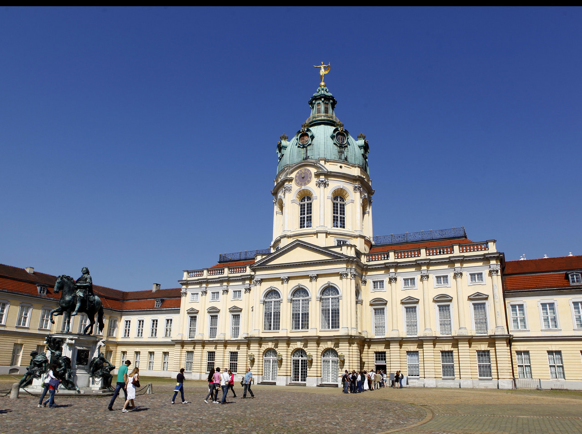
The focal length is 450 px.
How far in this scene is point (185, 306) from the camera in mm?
54164

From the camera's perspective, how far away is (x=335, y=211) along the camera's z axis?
51.4 metres

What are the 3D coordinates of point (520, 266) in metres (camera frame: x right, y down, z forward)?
(23.25, 5.04, 45.51)

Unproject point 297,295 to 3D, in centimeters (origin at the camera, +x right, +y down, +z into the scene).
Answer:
(67, 794, 4543)

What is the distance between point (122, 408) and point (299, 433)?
27.3 ft

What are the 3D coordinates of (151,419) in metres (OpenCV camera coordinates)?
(-4.68, 6.80, 14.91)

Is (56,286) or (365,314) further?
(365,314)

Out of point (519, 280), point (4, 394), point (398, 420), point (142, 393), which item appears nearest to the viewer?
point (398, 420)

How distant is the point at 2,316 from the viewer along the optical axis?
46073 mm

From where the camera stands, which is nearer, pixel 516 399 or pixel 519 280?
pixel 516 399

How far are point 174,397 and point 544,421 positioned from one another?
15202 millimetres

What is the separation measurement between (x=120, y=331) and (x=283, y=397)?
41856 millimetres

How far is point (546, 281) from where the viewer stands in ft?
134

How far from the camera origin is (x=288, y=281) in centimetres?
4598

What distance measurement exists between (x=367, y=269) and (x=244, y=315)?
14.7 metres

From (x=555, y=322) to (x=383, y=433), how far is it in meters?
33.7

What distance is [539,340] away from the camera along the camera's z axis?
39.2m

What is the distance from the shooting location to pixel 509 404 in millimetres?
22203

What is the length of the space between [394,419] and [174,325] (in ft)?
147

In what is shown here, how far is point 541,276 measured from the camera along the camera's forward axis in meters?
41.5

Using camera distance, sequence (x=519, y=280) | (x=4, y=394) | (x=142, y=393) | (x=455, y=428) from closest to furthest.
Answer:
1. (x=455, y=428)
2. (x=4, y=394)
3. (x=142, y=393)
4. (x=519, y=280)

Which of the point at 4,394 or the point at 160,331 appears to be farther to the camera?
the point at 160,331

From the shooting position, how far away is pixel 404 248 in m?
50.9
